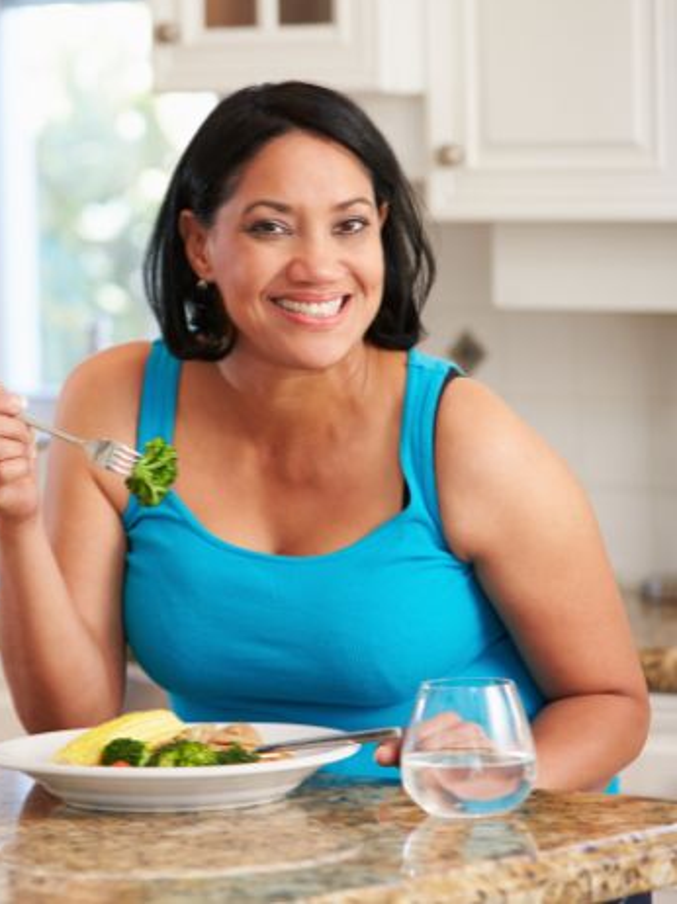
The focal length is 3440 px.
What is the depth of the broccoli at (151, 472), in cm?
244.7
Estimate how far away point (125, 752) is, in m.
2.235
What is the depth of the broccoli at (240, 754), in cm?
223.3
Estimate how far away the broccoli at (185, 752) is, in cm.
221.8
